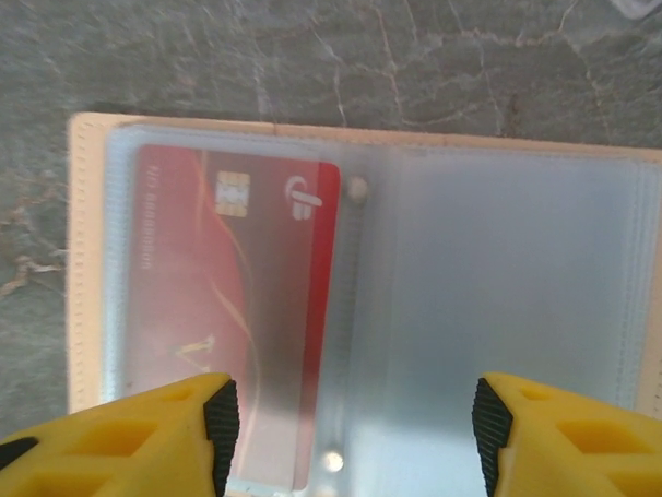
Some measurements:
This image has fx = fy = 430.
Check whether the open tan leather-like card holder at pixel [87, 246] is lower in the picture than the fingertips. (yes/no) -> No.
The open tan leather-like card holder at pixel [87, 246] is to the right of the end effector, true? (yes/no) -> No.
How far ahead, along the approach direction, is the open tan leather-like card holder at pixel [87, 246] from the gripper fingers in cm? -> Estimated 3.9 cm.
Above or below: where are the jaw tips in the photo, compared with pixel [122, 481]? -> In the photo, the jaw tips are above pixel [122, 481].
